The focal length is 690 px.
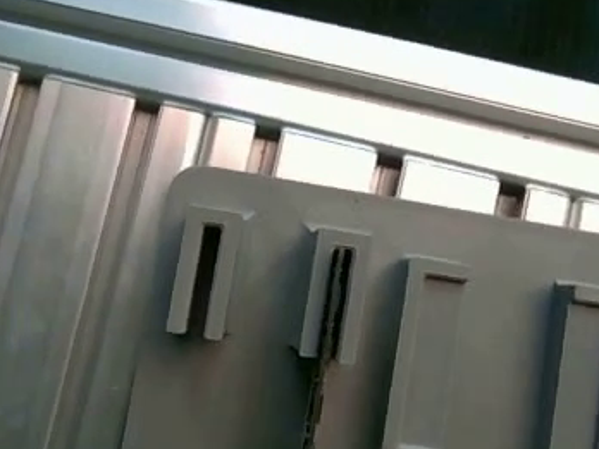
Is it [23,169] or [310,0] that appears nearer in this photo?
[23,169]

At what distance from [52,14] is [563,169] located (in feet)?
0.558

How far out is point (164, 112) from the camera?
8.26 inches

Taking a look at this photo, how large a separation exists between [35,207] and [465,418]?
0.145 m

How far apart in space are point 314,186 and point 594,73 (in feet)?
3.359

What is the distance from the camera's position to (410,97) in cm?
22.1

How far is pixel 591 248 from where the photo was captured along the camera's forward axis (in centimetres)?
21.7

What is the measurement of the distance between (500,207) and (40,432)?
0.521 feet

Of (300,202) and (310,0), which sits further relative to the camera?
(310,0)

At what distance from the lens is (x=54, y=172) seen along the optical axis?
0.672 feet

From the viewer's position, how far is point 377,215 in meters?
0.211

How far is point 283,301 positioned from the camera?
203 millimetres

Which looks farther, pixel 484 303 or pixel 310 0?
pixel 310 0

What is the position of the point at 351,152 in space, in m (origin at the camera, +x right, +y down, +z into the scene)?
(0.016, -0.023, 0.217)

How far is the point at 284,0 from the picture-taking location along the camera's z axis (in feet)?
3.379

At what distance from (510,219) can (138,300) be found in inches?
4.59

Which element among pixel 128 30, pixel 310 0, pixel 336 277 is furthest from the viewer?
pixel 310 0

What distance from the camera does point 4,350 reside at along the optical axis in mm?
201

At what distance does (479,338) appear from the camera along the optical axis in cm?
21.1

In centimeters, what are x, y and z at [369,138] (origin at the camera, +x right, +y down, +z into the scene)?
(2.2, -2.7, 21.9)

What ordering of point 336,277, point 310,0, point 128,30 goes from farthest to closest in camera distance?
point 310,0 > point 128,30 > point 336,277

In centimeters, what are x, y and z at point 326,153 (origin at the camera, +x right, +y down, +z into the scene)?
(0.8, -2.2, 21.6)
